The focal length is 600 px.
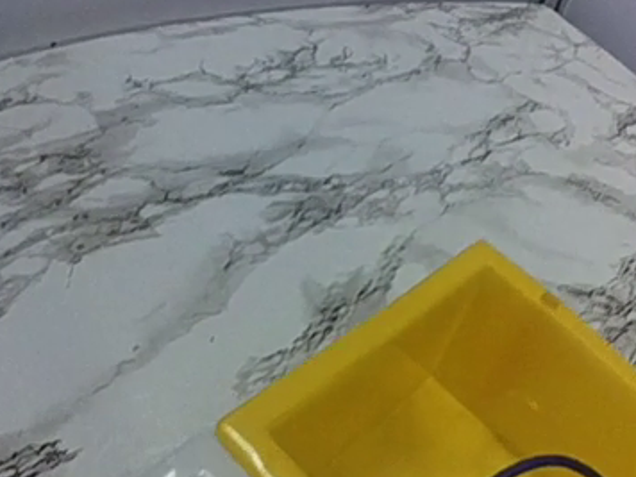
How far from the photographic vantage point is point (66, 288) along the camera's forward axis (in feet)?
0.891

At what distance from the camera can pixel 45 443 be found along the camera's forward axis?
0.217 meters

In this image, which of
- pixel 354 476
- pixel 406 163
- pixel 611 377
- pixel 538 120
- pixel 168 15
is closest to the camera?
pixel 611 377

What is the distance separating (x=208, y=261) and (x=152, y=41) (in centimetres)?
22.7

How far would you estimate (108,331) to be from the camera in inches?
10.16

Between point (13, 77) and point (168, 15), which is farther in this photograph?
point (168, 15)

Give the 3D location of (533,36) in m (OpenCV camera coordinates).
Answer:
(0.203, -0.202, 0.543)

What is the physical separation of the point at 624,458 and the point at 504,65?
0.379 m

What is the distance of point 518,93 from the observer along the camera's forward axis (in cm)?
45.3

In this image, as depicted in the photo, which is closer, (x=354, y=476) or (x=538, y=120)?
(x=354, y=476)

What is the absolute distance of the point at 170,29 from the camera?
45.1cm

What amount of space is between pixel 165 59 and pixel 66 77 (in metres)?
0.072

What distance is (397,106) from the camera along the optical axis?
41.2 cm

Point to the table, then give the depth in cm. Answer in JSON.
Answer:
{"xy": [100, 222], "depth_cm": 30.3}

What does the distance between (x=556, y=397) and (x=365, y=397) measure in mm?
71

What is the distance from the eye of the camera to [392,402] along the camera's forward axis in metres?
0.235

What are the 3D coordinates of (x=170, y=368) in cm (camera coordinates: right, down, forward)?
(-6.4, 5.4, 24.9)

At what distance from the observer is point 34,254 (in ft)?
0.928
